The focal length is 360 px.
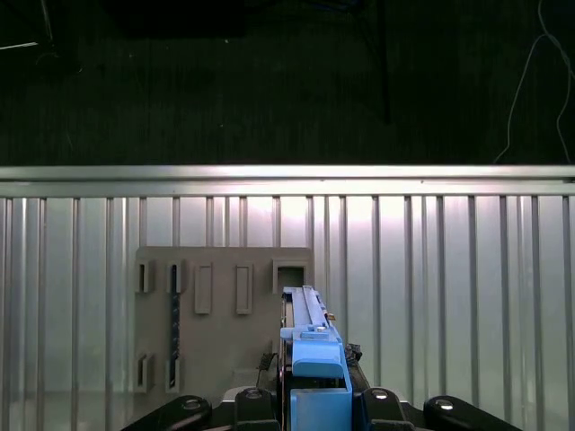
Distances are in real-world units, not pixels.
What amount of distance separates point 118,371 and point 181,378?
0.262 feet

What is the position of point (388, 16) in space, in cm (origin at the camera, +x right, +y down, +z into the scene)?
(36.3, -73.0, 126.5)

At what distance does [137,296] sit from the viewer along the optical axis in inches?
16.09

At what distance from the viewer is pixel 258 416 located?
0.10 meters

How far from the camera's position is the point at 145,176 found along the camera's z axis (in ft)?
1.38

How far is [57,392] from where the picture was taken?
410mm

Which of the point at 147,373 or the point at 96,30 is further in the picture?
the point at 96,30

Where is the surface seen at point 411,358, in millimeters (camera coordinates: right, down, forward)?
(147, 166, 422)

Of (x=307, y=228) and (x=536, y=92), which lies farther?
(x=536, y=92)

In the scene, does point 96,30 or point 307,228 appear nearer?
point 307,228

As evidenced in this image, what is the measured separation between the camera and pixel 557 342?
0.43 metres

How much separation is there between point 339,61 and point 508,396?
113.9 cm

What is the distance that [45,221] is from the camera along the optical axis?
41.7cm

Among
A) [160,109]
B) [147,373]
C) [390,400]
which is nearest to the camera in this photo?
[390,400]

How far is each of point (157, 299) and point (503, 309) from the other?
1.352 feet

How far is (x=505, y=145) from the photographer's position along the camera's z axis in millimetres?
1268

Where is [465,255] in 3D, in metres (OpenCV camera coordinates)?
(0.216, 0.044, 0.429)

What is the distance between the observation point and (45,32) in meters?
1.23

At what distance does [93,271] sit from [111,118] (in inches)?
38.92

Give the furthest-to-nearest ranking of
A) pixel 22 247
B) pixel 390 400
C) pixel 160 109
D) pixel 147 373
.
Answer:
pixel 160 109 > pixel 22 247 > pixel 147 373 > pixel 390 400

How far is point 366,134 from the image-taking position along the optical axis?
1.25 meters

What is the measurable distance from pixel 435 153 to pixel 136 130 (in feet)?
3.45

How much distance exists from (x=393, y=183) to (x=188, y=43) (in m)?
1.10
